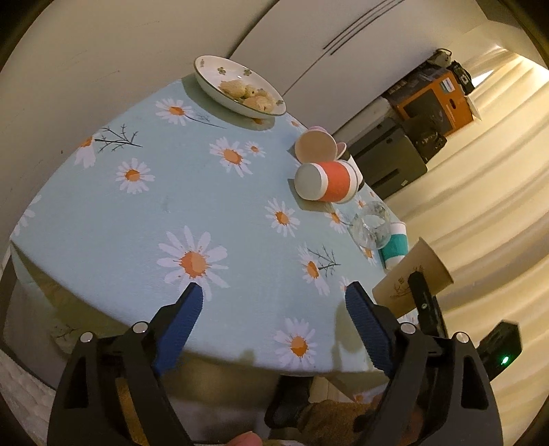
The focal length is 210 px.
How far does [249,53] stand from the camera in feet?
3.654

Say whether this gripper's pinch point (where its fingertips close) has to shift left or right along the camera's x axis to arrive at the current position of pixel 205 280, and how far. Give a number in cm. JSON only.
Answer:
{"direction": "left", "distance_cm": 6.1}

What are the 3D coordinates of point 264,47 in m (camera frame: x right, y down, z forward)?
(-0.080, -1.272, 1.072)

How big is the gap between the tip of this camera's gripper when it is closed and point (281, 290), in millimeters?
93

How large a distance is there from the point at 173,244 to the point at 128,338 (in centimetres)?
11.4

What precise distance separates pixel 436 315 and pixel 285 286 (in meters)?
0.163

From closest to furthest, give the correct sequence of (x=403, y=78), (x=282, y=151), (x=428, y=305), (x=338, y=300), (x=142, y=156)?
(x=428, y=305) < (x=142, y=156) < (x=338, y=300) < (x=282, y=151) < (x=403, y=78)

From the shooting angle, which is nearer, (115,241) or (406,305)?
(115,241)

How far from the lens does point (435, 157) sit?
3.570ft

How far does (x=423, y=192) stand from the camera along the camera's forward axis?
114.9 centimetres

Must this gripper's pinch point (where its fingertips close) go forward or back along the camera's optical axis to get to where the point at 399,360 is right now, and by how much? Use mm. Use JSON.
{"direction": "back", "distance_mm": 74}

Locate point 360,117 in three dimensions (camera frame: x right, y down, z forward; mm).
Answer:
(652, -871, 1384)

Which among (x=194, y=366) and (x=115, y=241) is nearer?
(x=115, y=241)

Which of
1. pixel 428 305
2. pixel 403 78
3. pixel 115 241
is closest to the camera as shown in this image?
pixel 115 241

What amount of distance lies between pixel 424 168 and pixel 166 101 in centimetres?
144.6

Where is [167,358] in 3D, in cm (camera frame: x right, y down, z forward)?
(-4.2, 5.0, 6.3)

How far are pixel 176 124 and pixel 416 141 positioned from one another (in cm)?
132.4

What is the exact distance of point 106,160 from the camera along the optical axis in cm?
14.8

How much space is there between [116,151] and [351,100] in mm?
1639

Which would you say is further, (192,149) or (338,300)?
(338,300)

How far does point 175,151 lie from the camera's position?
20.8 cm

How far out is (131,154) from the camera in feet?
0.556

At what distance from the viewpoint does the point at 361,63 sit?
1.062 m

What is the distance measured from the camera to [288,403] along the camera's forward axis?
472 millimetres

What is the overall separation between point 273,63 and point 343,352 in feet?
5.386

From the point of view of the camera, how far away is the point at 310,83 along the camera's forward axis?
1.266m

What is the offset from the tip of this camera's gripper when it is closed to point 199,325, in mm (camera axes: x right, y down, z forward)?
(-61, 42, 19)
